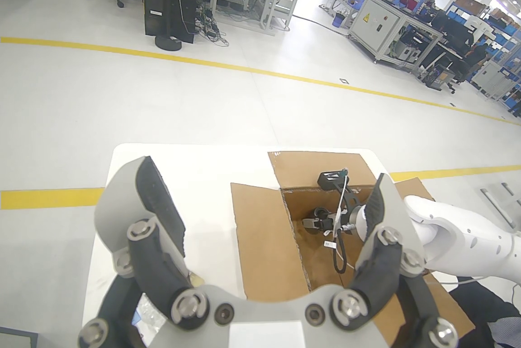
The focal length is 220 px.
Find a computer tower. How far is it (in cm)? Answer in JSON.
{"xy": [169, 7], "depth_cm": 200.0}
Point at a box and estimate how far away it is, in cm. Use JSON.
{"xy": [286, 262], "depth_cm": 36.2}
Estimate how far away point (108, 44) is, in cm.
183.0
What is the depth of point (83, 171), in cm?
110.7
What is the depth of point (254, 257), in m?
0.33
